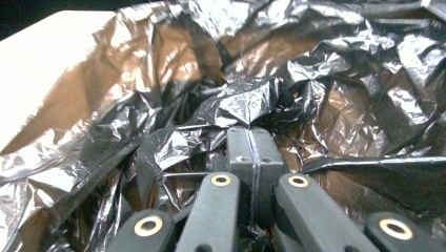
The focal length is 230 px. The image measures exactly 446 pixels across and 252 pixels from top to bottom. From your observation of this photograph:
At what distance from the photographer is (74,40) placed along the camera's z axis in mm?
494

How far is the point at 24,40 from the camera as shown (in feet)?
1.799

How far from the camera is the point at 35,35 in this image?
0.563m

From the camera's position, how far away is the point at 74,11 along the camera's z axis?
63.9 cm

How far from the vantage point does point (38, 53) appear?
1.579 ft

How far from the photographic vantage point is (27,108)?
343 millimetres

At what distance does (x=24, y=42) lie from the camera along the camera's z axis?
541 mm

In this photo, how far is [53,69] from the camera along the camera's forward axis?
0.416 metres
